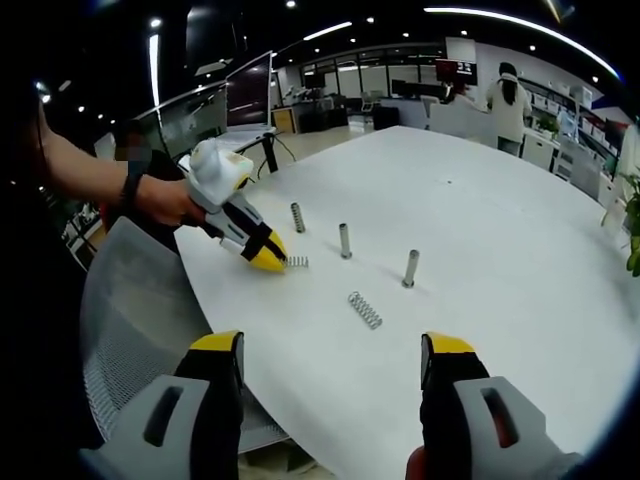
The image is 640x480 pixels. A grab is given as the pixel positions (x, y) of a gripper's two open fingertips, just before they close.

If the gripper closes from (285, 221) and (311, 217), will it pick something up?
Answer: Yes

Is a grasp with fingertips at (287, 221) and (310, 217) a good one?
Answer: Yes

